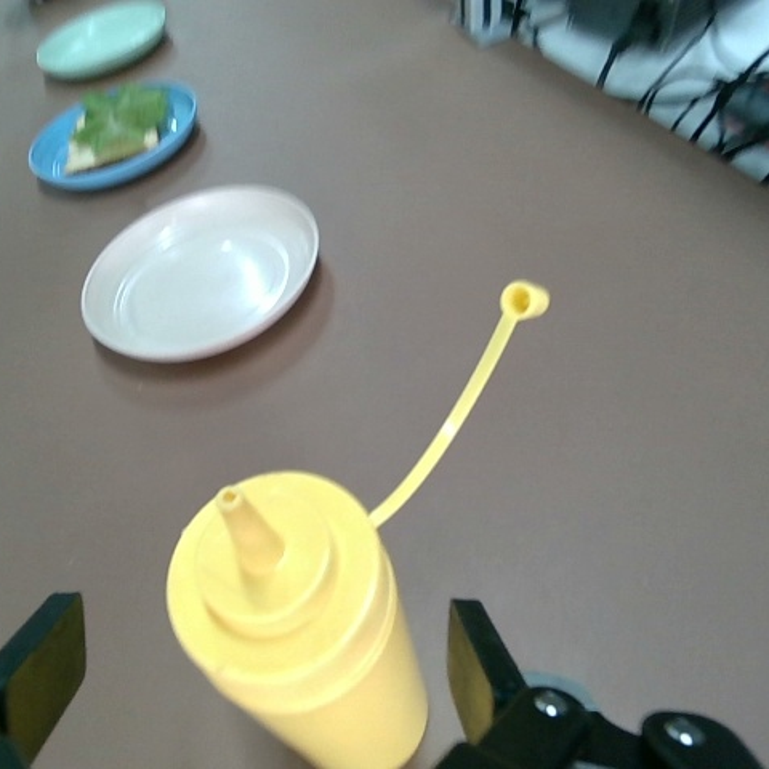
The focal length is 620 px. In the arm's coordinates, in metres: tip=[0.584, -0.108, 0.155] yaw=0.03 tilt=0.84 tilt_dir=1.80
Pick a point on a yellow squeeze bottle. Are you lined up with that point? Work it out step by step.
Yellow squeeze bottle: pixel (295, 616)
Spot straight below the gripper: (272, 612)
Offset right in the image: about 0.009 m
Offset up in the image: about -0.005 m
Image right, in the arm's axes = (cos(yaw), sin(yaw)) = (cos(0.03), sin(0.03)) = (1.000, 0.030)
Image up, in the arm's axes = (-sin(yaw), cos(yaw)) = (-0.030, 1.000)
Move = offset right * image right + offset up * image up = 0.009 * (1.000, 0.030) + (-0.005) * (-0.030, 1.000) = (0.009, -0.005) m
Goal = tip + move = (0.584, -0.108) + (0.009, -0.005) = (0.593, -0.113) m
Length of the move = sqrt(0.009^2 + (-0.005)^2) = 0.010 m
Lined up (within 0.02 m)? 0.010 < 0.02, so yes
